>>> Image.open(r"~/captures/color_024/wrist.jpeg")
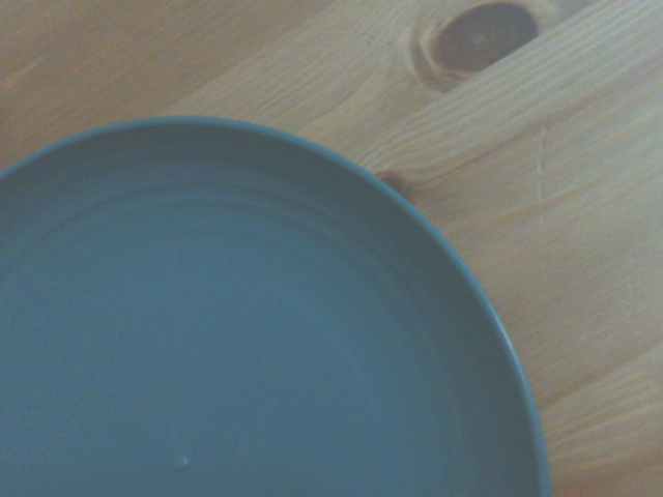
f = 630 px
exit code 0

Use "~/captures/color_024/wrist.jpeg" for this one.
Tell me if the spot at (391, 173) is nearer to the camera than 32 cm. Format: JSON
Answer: {"result": true}
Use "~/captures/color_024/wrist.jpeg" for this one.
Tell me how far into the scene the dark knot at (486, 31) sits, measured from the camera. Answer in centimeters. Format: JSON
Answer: {"result_cm": 18.8}
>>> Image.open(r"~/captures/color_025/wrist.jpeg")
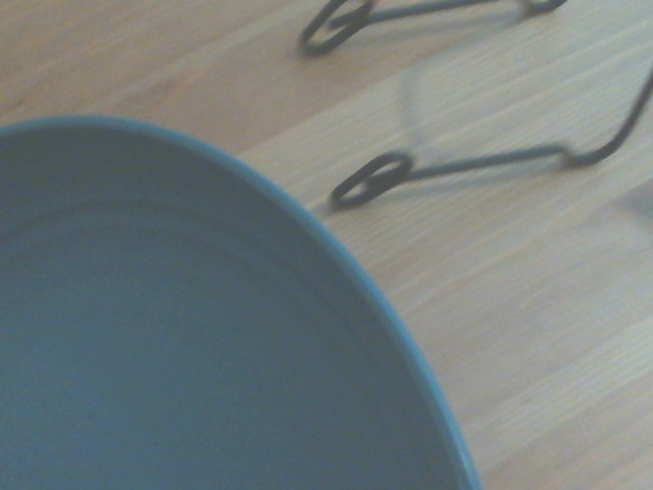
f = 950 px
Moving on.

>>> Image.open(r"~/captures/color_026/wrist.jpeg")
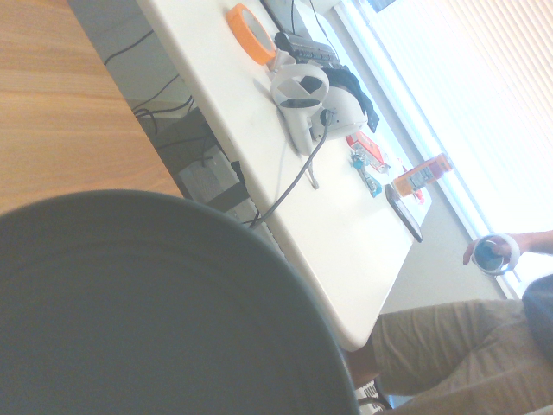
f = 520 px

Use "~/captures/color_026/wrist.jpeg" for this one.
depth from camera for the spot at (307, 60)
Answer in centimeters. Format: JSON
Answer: {"result_cm": 109.7}
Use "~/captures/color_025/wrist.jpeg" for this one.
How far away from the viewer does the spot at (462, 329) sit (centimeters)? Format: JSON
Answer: {"result_cm": 40.1}
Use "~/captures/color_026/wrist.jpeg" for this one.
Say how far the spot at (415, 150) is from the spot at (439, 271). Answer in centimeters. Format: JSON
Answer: {"result_cm": 46.4}
